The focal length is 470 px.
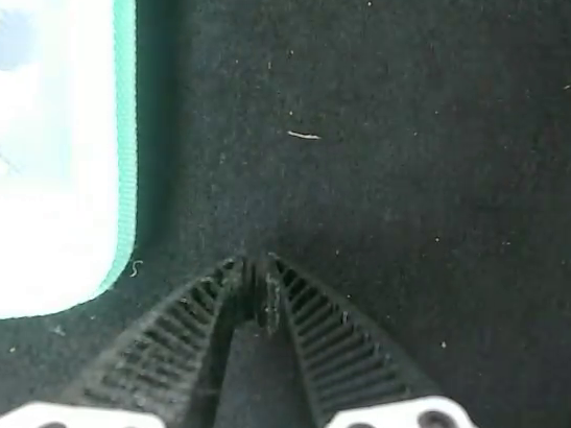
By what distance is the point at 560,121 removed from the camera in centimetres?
15.5

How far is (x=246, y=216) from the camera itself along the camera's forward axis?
151 mm

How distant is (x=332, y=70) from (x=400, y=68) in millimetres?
22

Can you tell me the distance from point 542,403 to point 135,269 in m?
0.138

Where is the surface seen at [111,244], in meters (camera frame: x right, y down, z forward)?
(-0.050, 0.009, 0.138)

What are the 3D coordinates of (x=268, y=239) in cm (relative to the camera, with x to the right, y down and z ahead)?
(-0.5, 0.8, 15.1)

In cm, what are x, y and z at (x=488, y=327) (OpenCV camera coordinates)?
(6.5, 3.7, 15.5)

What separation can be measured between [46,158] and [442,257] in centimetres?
12.8

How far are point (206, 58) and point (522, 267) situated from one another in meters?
0.122

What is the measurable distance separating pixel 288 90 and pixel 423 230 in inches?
2.47

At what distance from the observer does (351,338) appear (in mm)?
101

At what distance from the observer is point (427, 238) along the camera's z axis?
0.503 feet

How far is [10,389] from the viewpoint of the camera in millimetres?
148

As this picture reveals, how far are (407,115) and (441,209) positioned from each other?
0.032 meters

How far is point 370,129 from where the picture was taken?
152mm

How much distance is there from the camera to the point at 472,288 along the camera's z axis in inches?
6.07

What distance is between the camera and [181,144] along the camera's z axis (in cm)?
15.0

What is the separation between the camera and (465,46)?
0.154 meters
